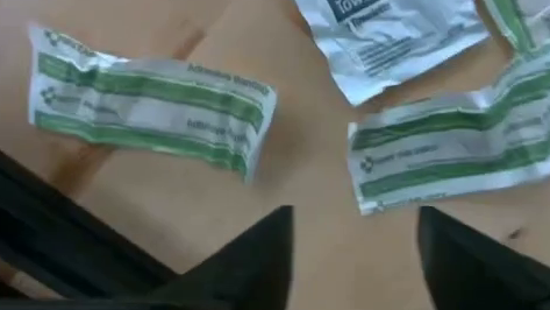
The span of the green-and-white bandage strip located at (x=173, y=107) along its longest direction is 7.7 cm.
